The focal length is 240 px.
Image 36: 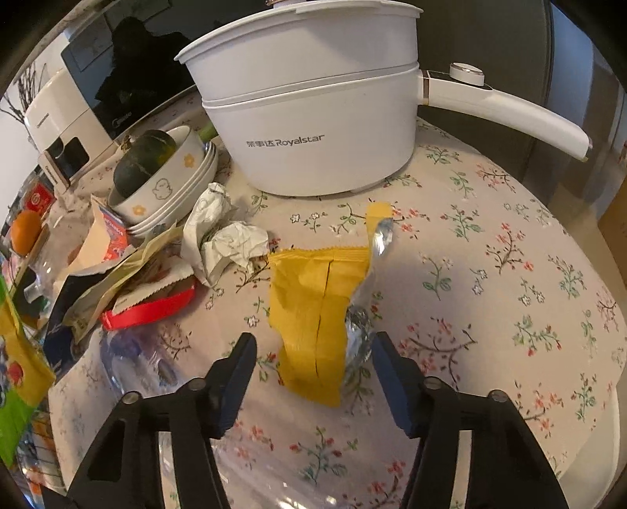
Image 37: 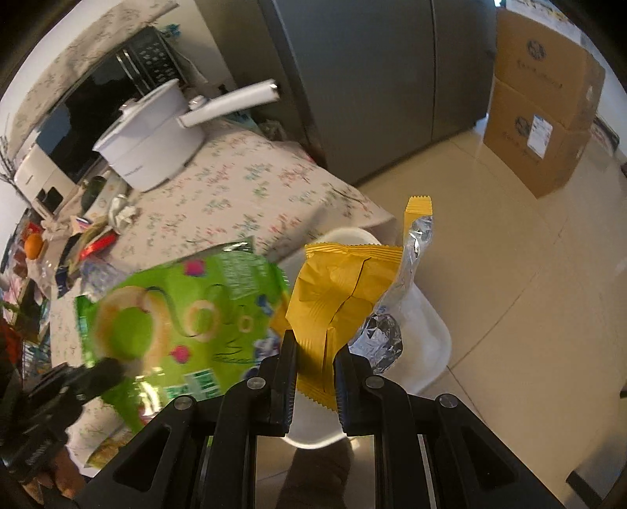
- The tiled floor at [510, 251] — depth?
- about 19.7 inches
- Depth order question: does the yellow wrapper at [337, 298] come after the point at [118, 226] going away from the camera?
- nope
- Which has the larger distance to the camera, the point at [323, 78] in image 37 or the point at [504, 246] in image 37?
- the point at [504, 246] in image 37
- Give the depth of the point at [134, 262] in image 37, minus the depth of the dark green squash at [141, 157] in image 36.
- 5.4 inches
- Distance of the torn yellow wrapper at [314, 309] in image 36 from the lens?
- about 5.0 inches
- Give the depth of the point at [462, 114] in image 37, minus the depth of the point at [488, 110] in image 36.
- 18.7 inches
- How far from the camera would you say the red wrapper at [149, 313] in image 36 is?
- about 6.0 inches
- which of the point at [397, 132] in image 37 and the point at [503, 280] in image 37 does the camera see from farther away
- the point at [397, 132] in image 37
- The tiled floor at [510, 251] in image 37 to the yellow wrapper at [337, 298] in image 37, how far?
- about 25.4 inches
